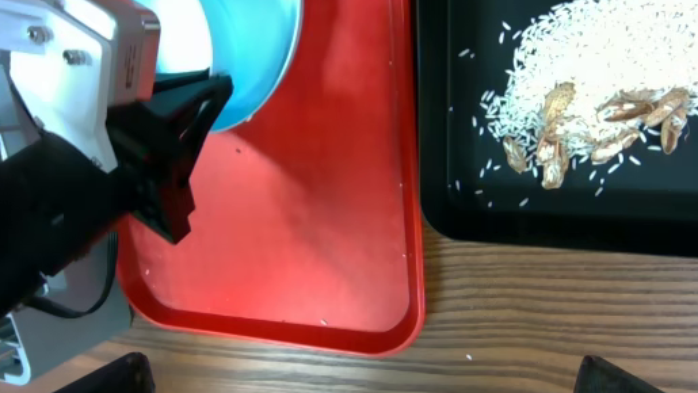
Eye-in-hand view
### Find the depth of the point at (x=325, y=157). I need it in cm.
32.7 cm

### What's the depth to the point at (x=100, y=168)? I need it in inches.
8.5 in

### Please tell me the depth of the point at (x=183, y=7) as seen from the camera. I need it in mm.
284 mm

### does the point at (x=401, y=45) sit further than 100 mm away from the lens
yes

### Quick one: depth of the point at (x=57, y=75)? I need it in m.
0.189 m

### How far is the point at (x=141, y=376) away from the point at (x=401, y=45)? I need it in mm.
245 mm

